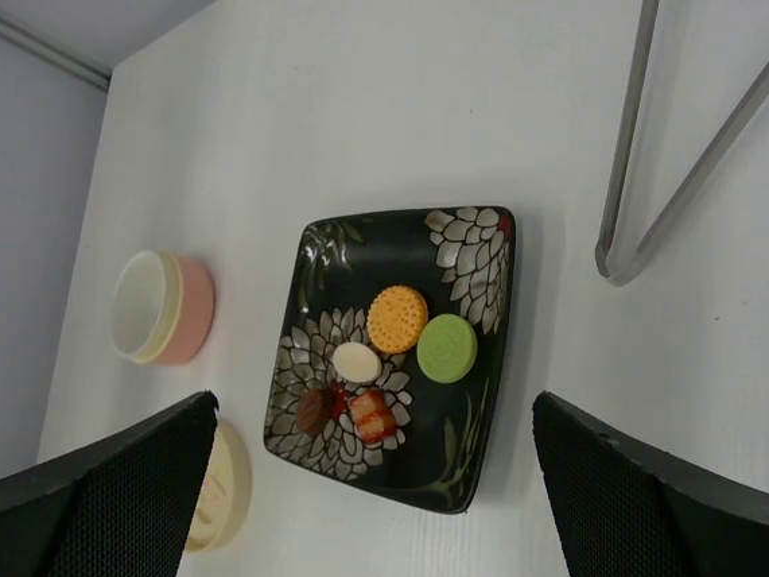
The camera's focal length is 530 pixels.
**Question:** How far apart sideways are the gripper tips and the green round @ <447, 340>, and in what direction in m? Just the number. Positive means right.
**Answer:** +0.045

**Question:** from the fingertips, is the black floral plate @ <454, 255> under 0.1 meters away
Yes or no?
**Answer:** No

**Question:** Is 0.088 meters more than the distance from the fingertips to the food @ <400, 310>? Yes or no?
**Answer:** No

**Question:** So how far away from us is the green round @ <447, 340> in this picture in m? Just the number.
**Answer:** 0.339

